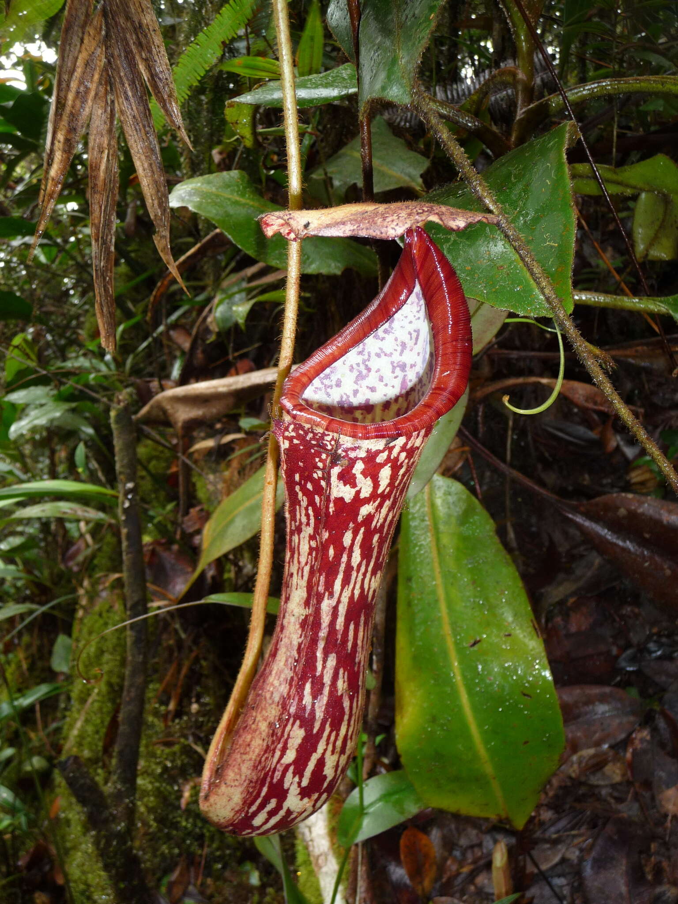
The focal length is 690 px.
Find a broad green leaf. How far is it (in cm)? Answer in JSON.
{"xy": [469, 664], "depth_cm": 27.4}
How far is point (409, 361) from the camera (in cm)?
25.6
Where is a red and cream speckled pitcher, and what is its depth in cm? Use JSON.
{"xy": [341, 539], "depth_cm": 22.1}
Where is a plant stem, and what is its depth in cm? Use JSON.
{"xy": [135, 609], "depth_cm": 33.5}
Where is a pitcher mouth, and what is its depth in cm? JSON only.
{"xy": [390, 354], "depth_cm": 25.4}
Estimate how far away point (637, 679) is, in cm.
37.9
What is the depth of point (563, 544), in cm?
41.3
